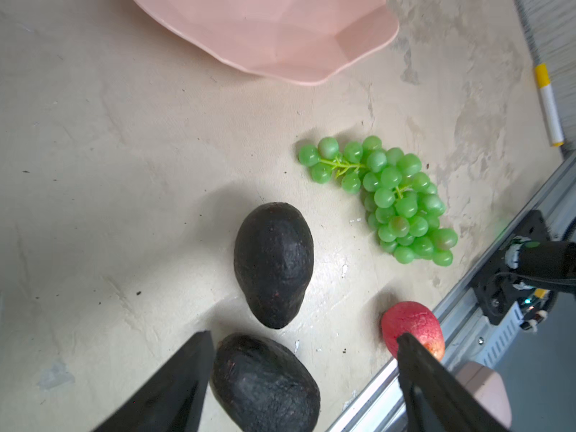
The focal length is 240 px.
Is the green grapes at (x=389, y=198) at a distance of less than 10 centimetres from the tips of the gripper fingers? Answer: nope
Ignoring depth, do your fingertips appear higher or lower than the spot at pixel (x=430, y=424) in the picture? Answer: higher
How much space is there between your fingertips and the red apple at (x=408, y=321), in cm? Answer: 16.0 centimetres
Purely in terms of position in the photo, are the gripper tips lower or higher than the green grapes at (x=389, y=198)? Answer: lower
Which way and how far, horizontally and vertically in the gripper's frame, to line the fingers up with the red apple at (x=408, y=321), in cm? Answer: right by 9.3 centimetres / down by 9.5 centimetres
